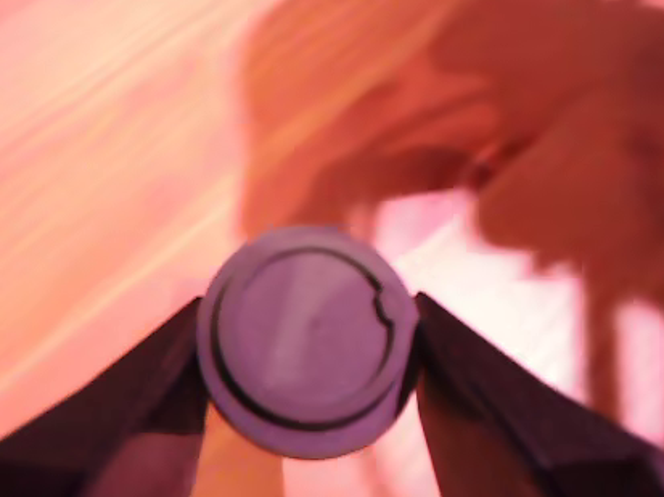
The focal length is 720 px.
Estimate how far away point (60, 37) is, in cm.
23.7
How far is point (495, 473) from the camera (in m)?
0.088
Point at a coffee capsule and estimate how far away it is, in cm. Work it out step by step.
Pixel: (309, 340)
Edge pixels: (307, 227), (307, 459)
Size in the image = 459 - 227 = 232 px
Physical size ≈ 3.8 cm
Depth = focal length * physical size / size in the image = 720 * 3.8 / 232 = 11.8 cm
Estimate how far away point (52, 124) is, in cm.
22.4
